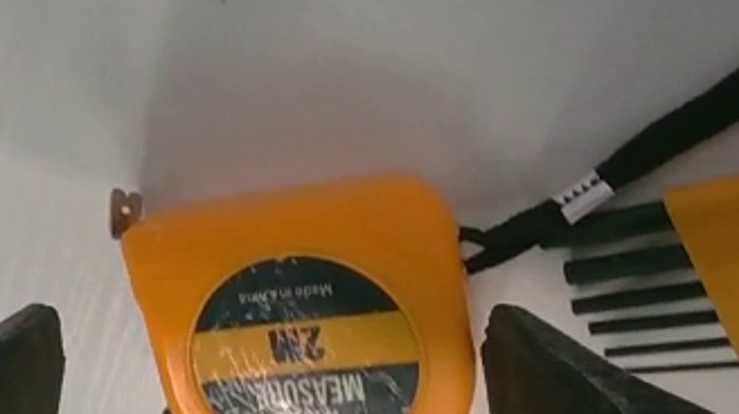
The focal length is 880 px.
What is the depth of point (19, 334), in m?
0.125
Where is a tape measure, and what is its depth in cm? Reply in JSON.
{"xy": [307, 316], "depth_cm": 15.4}
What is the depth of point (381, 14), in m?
0.156
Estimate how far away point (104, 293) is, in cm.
18.3
